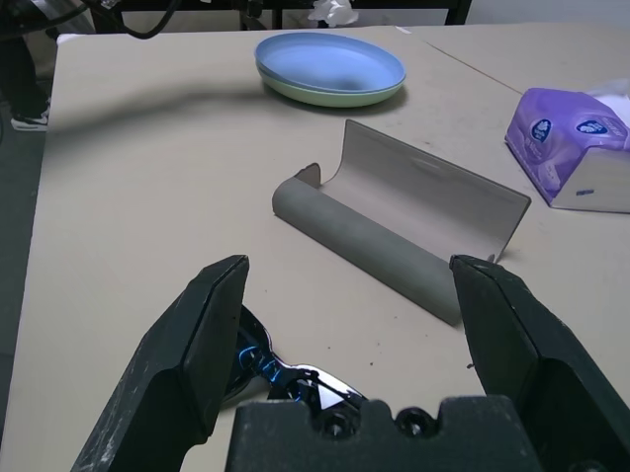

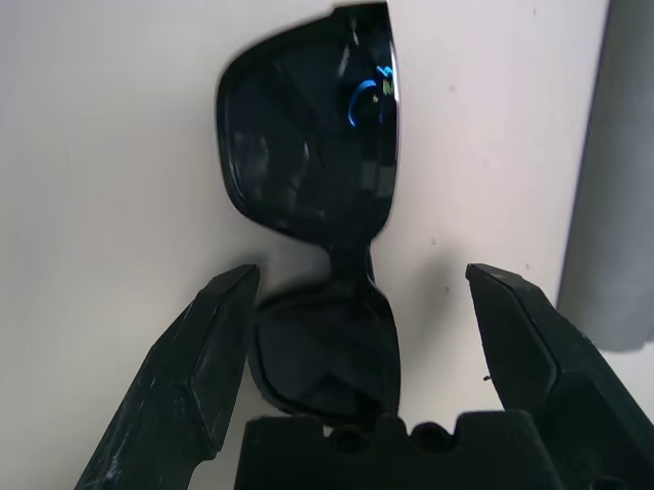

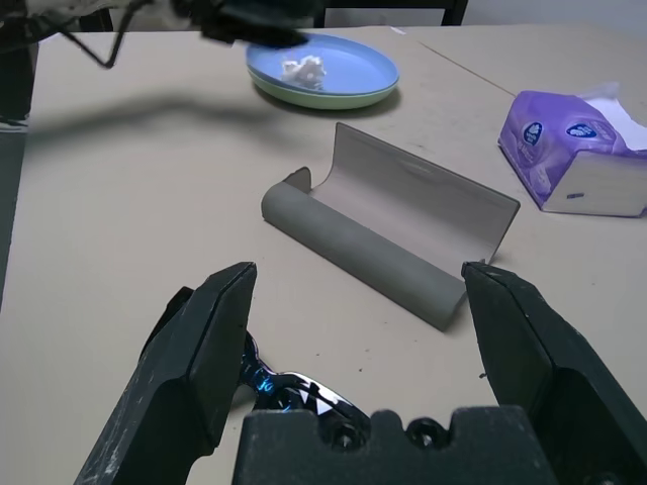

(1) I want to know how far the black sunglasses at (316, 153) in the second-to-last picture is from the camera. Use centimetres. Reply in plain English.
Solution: Depth: 10.8 centimeters.
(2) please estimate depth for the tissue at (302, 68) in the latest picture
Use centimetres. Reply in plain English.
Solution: Around 42.8 centimeters.
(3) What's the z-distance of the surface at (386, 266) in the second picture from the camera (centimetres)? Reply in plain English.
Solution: 14.9 centimeters.
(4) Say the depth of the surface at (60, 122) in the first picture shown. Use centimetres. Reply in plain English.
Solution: 36.2 centimeters from the camera.
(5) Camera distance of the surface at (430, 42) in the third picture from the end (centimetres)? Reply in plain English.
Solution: The surface at (430, 42) in the third picture from the end sits about 70.5 centimeters away.
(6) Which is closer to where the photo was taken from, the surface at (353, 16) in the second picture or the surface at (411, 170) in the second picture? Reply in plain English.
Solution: The surface at (353, 16) in the second picture is nearer the lens.
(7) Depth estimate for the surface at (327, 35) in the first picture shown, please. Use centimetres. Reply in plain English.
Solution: Looks like 55.1 centimeters.
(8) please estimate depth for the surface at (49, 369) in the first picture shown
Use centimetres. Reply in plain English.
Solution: 18.5 centimeters or so.
